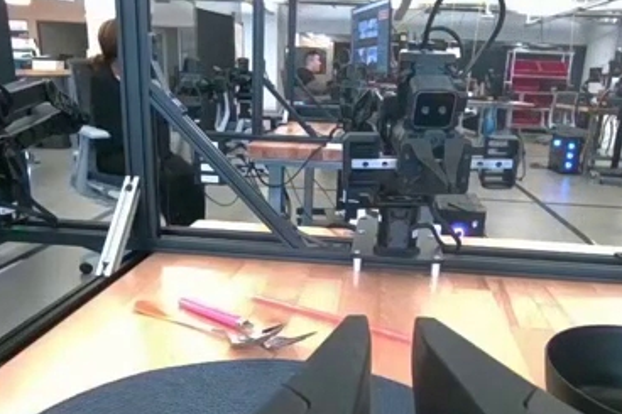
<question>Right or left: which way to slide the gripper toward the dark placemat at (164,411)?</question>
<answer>left</answer>
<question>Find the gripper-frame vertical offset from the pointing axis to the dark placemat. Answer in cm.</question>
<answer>down by 20.5 cm</answer>
